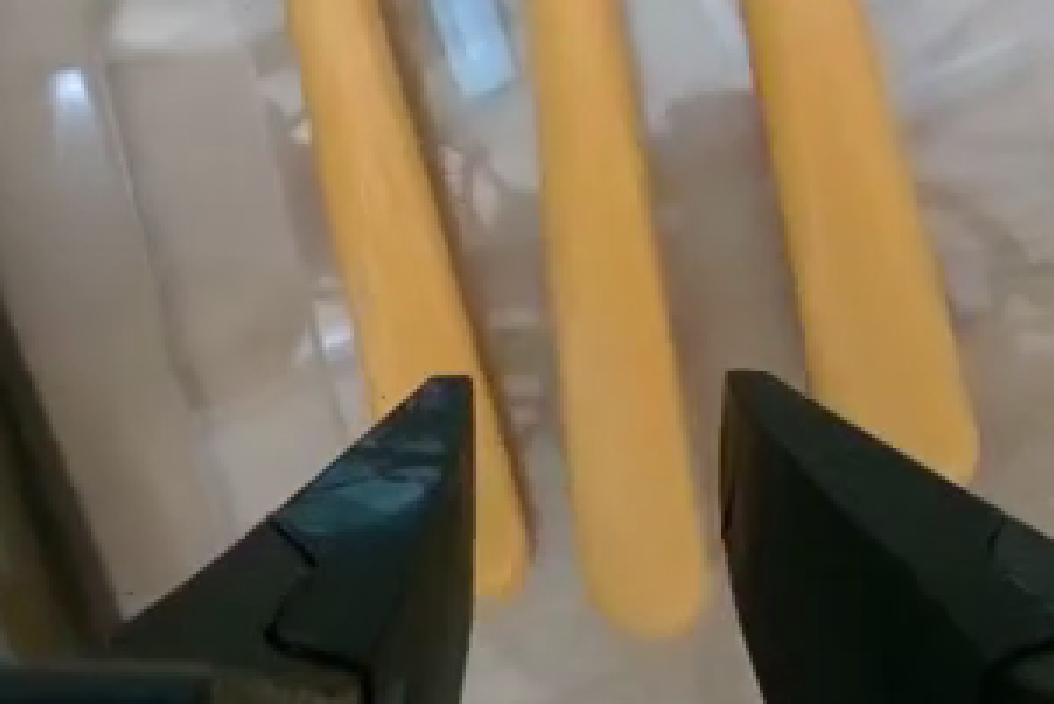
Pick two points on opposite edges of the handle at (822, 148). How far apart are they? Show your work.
Physical size ≈ 1.7 cm
Edge pixels: (776, 160), (898, 130)
Size in the image = √((898 − 776)² + (160 − 130)²) = 126 px
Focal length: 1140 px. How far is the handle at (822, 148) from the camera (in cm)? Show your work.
Distance from the camera = focal length × physical size ÷ size in the image = 1140 × 1.7 ÷ 126 = 15.4 cm
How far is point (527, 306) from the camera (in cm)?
17.5
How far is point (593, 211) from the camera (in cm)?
16.8
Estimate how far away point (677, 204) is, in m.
0.171
